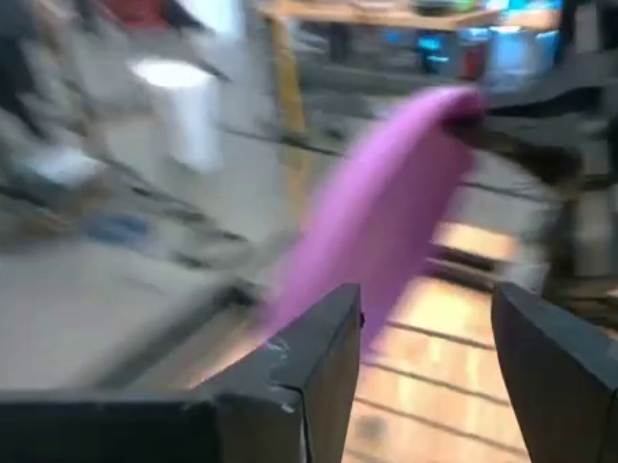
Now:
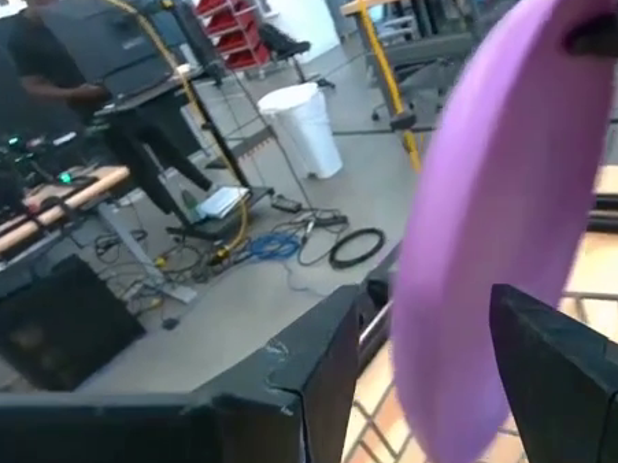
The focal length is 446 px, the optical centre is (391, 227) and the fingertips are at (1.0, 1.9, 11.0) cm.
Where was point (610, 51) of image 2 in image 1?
[475, 143]
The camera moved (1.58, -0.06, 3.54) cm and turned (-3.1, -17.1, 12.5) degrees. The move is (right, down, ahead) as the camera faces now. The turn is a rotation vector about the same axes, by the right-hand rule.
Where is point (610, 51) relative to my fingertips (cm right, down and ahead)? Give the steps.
Same point in image 1: (475, 143)
Lens distortion: small, but the parallax is too slight for a reliable depth
Depth by eye ≈ 19.5 cm
Right of the camera ≈ 9.7 cm
Down from the camera ≈ -7.8 cm
Offset = (right, down, depth) - fingertips = (9.7, -7.8, 19.5) - (1.0, 1.9, 11.0) = (8.7, -9.7, 8.5) cm
Between the fingers? no
